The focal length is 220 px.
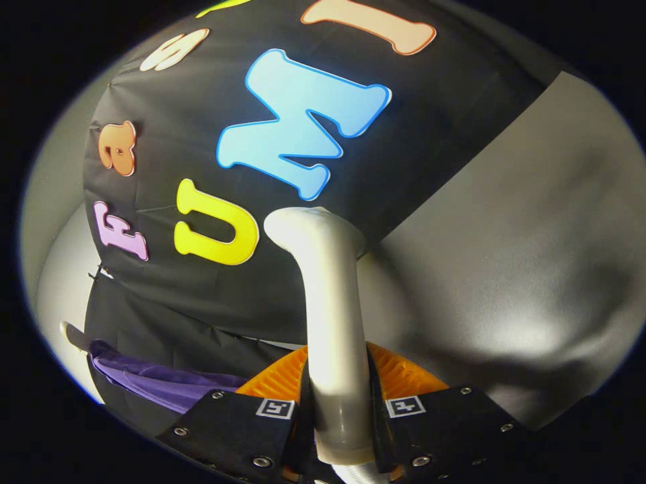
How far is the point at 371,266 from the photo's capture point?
0.232 m

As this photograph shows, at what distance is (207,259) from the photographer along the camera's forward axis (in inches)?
27.36

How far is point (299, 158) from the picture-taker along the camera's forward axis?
44.3 centimetres

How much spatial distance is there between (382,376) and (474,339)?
0.234 ft

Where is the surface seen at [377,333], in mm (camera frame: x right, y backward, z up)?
(49, -184, -98)

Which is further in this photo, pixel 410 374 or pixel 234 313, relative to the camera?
pixel 234 313

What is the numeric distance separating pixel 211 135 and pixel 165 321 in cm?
100.5

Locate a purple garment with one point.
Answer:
(164, 383)

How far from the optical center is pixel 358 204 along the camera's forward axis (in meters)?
0.513

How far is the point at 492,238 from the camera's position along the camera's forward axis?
0.118 meters

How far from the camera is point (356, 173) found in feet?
1.508

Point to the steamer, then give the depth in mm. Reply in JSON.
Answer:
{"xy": [332, 316], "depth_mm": 107}

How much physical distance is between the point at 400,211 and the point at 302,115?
0.338 meters

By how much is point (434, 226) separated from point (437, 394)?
153 millimetres

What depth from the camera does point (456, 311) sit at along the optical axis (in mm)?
125

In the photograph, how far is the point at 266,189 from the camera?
507mm

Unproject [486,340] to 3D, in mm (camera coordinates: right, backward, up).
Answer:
(100, -95, -69)

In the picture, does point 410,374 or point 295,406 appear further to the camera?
point 410,374

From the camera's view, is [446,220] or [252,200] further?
[252,200]
